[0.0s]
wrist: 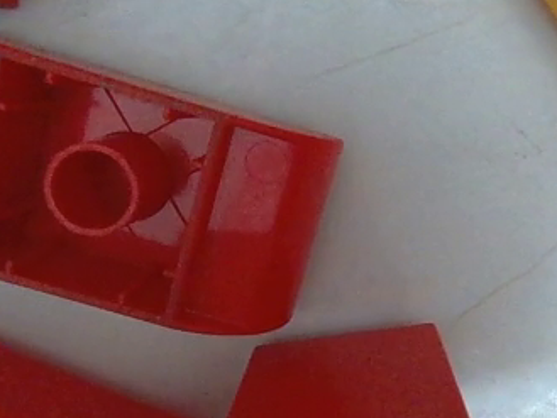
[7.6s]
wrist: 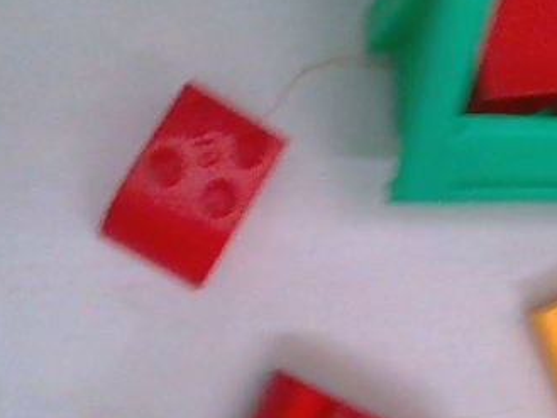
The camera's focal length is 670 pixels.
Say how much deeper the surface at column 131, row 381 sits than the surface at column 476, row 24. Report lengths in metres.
0.048

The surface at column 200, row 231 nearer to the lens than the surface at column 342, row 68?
yes

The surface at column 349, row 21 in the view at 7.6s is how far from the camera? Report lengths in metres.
0.212

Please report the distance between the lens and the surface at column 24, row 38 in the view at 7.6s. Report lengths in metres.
0.198

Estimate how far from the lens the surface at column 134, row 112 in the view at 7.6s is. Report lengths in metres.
0.200

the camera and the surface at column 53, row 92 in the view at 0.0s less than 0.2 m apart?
yes

